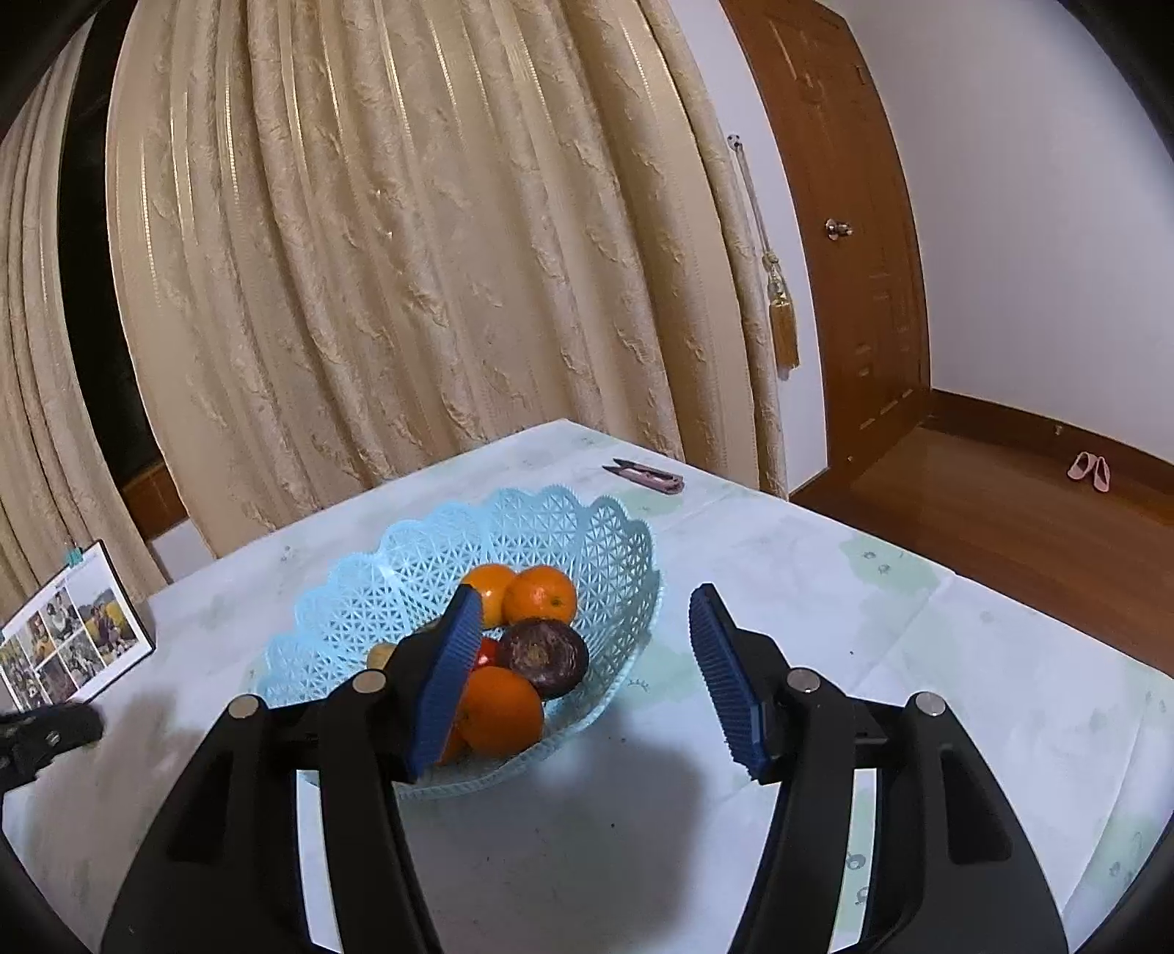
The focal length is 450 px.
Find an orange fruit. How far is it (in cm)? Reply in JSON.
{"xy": [540, 591], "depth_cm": 22.0}
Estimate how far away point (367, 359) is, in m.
0.682
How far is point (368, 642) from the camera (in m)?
0.241
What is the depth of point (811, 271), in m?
1.134
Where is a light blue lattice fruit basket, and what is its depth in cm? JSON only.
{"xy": [376, 597], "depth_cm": 26.3}
